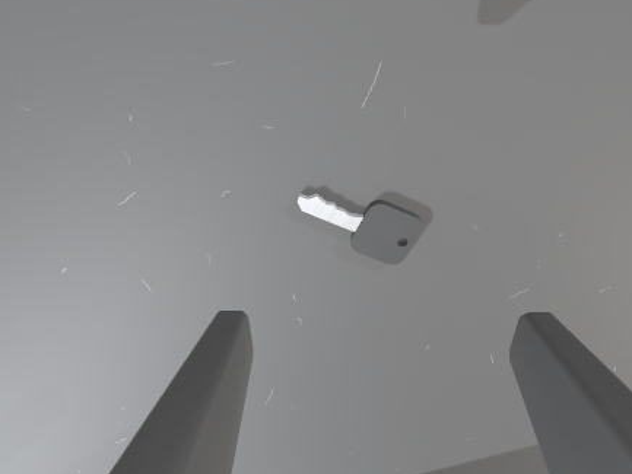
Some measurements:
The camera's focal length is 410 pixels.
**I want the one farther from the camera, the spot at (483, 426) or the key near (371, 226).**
The spot at (483, 426) is further.

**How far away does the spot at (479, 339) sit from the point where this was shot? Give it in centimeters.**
It's roughly 18.4 cm from the lens.

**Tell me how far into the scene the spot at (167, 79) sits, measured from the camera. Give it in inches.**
Somewhere near 5.1 in.

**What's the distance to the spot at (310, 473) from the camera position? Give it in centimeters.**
Close to 25.0 cm.

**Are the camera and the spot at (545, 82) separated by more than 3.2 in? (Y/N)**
Y

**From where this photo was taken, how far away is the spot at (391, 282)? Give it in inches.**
Maybe 6.6 in.

